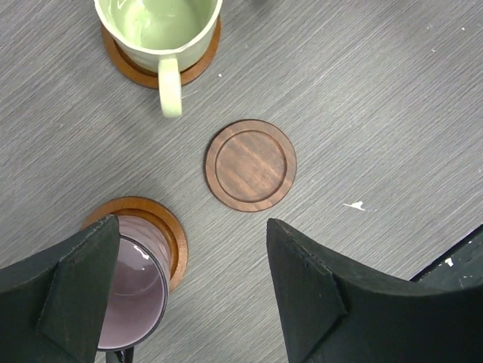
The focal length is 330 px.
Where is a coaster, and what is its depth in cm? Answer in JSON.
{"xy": [252, 162], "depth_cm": 31.8}
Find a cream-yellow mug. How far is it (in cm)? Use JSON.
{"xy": [160, 29], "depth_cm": 29.8}
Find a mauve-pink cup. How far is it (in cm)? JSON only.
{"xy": [137, 300], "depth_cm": 30.5}
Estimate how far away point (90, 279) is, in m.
0.11
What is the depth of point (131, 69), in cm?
30.1
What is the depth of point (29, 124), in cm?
31.4
